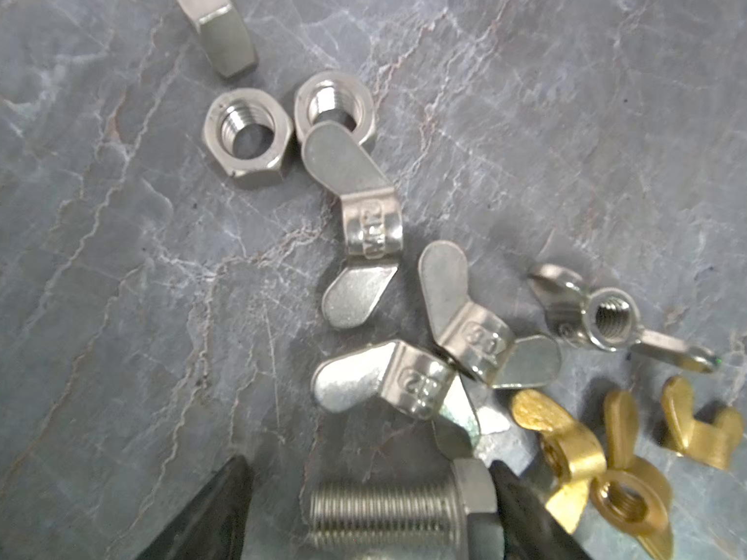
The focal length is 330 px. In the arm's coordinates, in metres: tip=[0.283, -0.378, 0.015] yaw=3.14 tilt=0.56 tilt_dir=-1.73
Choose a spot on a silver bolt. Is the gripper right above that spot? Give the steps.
Silver bolt: pixel (393, 510)
Going straight down, the gripper lands at: (362, 471)
Error right in the picture ≈ 0.007 m
Error up in the picture ≈ -0.006 m
Picture right, in the arm's axes = (cos(yaw), sin(yaw)) = (cos(3.14), sin(3.14)) = (-1.000, 0.002)
Picture up, in the arm's axes = (-sin(yaw), cos(yaw)) = (-0.002, -1.000)
Move = error right · picture right + error up · picture up = 0.007 · (-1.000, 0.002) + (-0.006) · (-0.002, -1.000) = (-0.007, 0.006) m
Goal = tip + move = (0.283, -0.378) + (-0.007, 0.006) = (0.276, -0.372) m
Distance to move = √((-0.007)² + 0.006²) = 0.009 m
Lined up (within 0.02 m)? 0.009 < 0.02, so yes
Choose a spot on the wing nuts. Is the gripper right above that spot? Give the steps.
Wing nuts: pixel (414, 387)
Going straight down, the gripper lands at: (362, 471)
Error right in the picture ≈ 0.012 m
Error up in the picture ≈ 0.025 m
Picture right, in the arm's axes = (cos(yaw), sin(yaw)) = (cos(3.14), sin(3.14)) = (-1.000, 0.002)
Picture up, in the arm's axes = (-sin(yaw), cos(yaw)) = (-0.002, -1.000)
Move = error right · picture right + error up · picture up = 0.012 · (-1.000, 0.002) + 0.025 · (-0.002, -1.000) = (-0.012, -0.025) m
Goal = tip + move = (0.283, -0.378) + (-0.012, -0.025) = (0.271, -0.403) m
Distance to move = √((-0.012)² + (-0.025)²) = 0.028 m
Lined up (within 0.02 m)? 0.028 ≥ 0.02, so no
